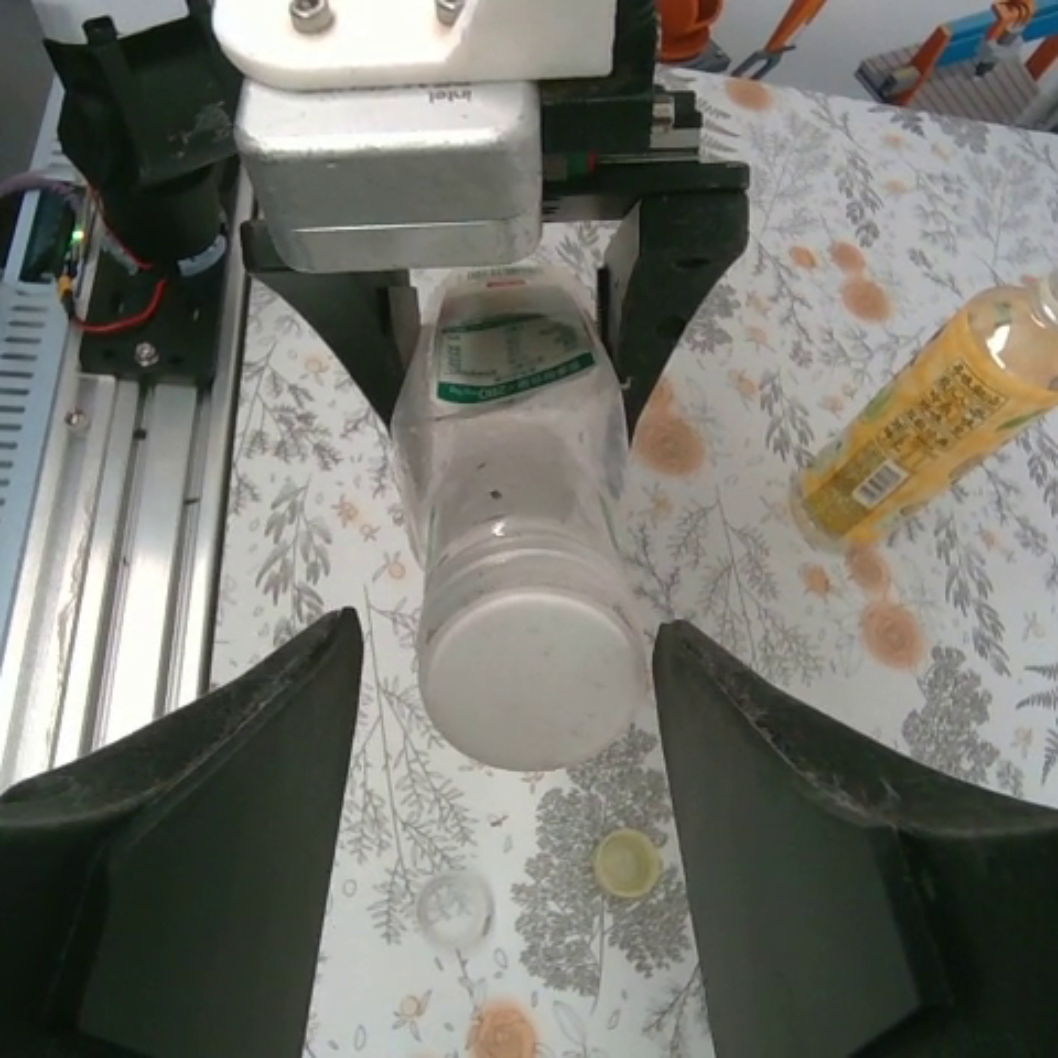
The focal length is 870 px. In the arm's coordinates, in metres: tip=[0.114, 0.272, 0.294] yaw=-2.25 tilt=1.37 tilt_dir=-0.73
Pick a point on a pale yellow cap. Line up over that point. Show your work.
Pale yellow cap: at (627, 862)
Where the gripper would land: (505, 637)
Offset right in the image ≈ 0.123 m
Offset up in the image ≈ 0.000 m
Image right, in the arm's axes = (cos(yaw), sin(yaw)) = (cos(-2.25), sin(-2.25)) = (-0.628, -0.778)
Image up, in the arm's axes = (-sin(yaw), cos(yaw)) = (0.778, -0.628)
Move = offset right × image right + offset up × image up = 0.123 × (-0.628, -0.778) + 0.000 × (0.778, -0.628) = (-0.077, -0.096) m
New position = tip + move = (0.114, 0.272) + (-0.077, -0.096) = (0.037, 0.176) m
Distance to move = √((-0.077)² + (-0.096)²) = 0.123 m
Lined up before the move (within 0.02 m)? 0.123 ≥ 0.02, so no
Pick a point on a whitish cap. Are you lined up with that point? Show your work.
Whitish cap: at (452, 902)
Where the gripper would land: (505, 637)
Offset right in the image ≈ 0.039 m, after correcting for the viewing angle (in raw pixels, the point is left of the landing spot)
Offset up in the image ≈ -0.018 m
Image right, in the arm's axes = (cos(yaw), sin(yaw)) = (cos(-2.25), sin(-2.25)) = (-0.628, -0.778)
Image up, in the arm's axes = (-sin(yaw), cos(yaw)) = (0.778, -0.628)
Move = offset right × image right + offset up × image up = 0.039 × (-0.628, -0.778) + (-0.018) × (0.778, -0.628) = (-0.038, -0.019) m
New position = tip + move = (0.114, 0.272) + (-0.038, -0.019) = (0.076, 0.253) m
Distance to move = √((-0.038)² + (-0.019)²) = 0.042 m
Lined up (within 0.02 m)? 0.042 ≥ 0.02, so no
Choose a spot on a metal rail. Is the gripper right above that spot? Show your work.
Metal rail: at (49, 552)
Where the gripper would land: (505, 637)
Offset right in the image ≈ -0.168 m
Offset up in the image ≈ 0.134 m
Image right, in the arm's axes = (cos(yaw), sin(yaw)) = (cos(-2.25), sin(-2.25)) = (-0.628, -0.778)
Image up, in the arm's axes = (-sin(yaw), cos(yaw)) = (0.778, -0.628)
Move = offset right × image right + offset up × image up = -0.168 × (-0.628, -0.778) + 0.134 × (0.778, -0.628) = (0.210, 0.047) m
New position = tip + move = (0.114, 0.272) + (0.210, 0.047) = (0.324, 0.319) m
Distance to move = √(0.210² + 0.047²) = 0.215 m
Lined up (within 0.02 m)? 0.215 ≥ 0.02, so no
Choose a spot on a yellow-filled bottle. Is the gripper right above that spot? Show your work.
Yellow-filled bottle: at (942, 408)
Where the gripper would land: (505, 637)
Offset right in the image ≈ 0.241 m
Offset up in the image ≈ 0.189 m
Image right, in the arm's axes = (cos(yaw), sin(yaw)) = (cos(-2.25), sin(-2.25)) = (-0.628, -0.778)
Image up, in the arm's axes = (-sin(yaw), cos(yaw)) = (0.778, -0.628)
Move = offset right × image right + offset up × image up = 0.241 × (-0.628, -0.778) + 0.189 × (0.778, -0.628) = (-0.004, -0.306) m
New position = tip + move = (0.114, 0.272) + (-0.004, -0.306) = (0.110, -0.034) m
Distance to move = √((-0.004)² + (-0.306)²) = 0.306 m
Lined up (within 0.02 m)? 0.306 ≥ 0.02, so no
